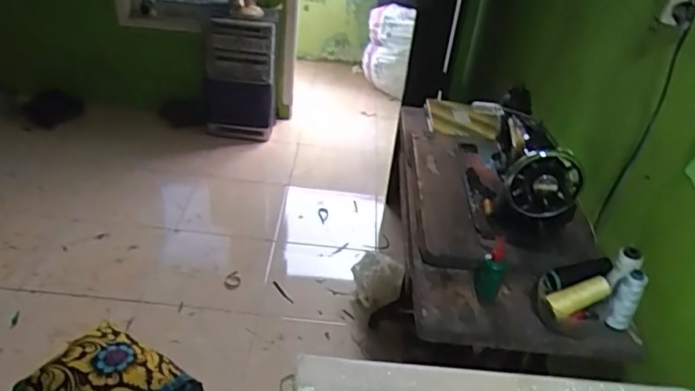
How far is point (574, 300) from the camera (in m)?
0.966
